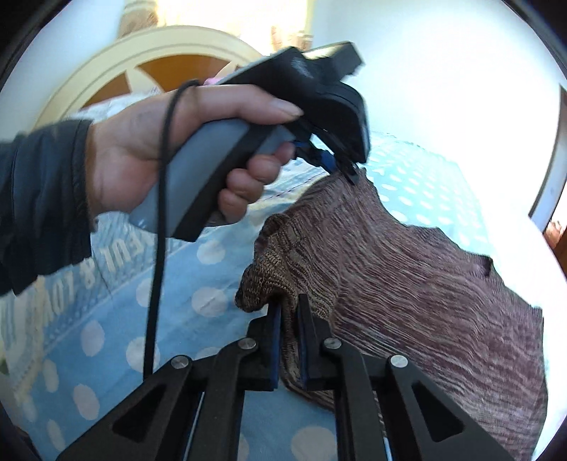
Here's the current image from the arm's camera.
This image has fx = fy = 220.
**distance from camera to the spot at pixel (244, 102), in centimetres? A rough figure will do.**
11 cm

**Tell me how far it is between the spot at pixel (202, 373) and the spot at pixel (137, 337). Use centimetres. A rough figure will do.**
10 cm

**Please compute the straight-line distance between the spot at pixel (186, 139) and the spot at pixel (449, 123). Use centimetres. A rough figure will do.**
189 cm

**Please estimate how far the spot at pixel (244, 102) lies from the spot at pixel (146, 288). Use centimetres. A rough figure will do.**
16 cm

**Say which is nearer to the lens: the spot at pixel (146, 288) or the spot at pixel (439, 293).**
The spot at pixel (146, 288)

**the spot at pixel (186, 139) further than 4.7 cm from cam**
Yes

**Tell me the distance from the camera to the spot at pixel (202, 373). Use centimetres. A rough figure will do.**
6 cm

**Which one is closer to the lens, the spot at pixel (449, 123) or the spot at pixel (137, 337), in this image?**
The spot at pixel (137, 337)

